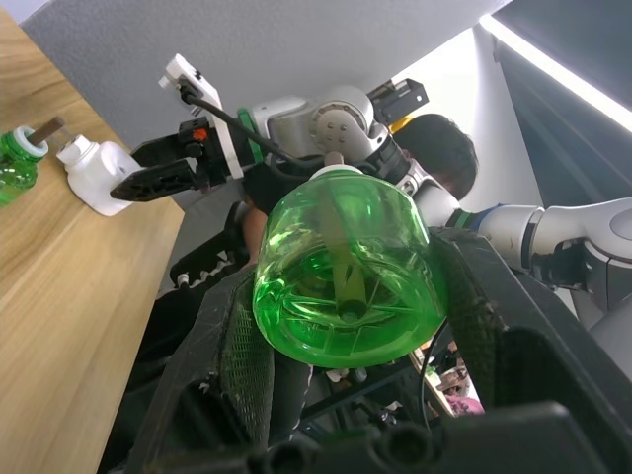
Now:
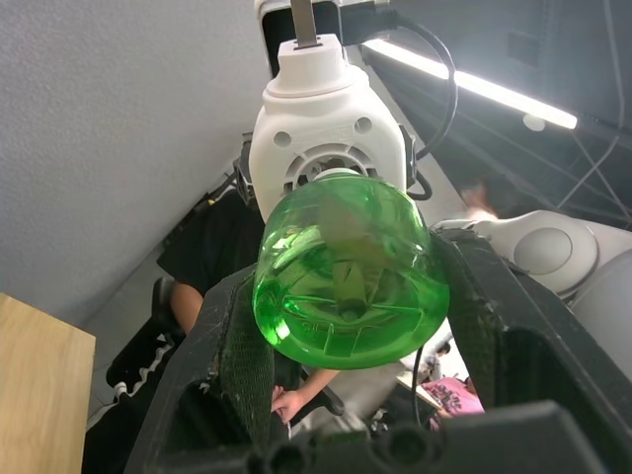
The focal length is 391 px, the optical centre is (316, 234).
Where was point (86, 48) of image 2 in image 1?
out of view
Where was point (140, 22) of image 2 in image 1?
out of view
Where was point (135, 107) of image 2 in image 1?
[269, 29]
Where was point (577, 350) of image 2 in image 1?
on the gripper
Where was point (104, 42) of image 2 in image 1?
out of view
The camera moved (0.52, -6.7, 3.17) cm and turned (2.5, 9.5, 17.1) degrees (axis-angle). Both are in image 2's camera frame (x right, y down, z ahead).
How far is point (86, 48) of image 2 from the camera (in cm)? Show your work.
Same point in image 1: out of view, so can't triangulate
Estimated depth ≈ 49.2 cm
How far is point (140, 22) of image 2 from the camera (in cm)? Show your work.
Same point in image 1: out of view, so can't triangulate
Estimated depth ≈ 52.0 cm
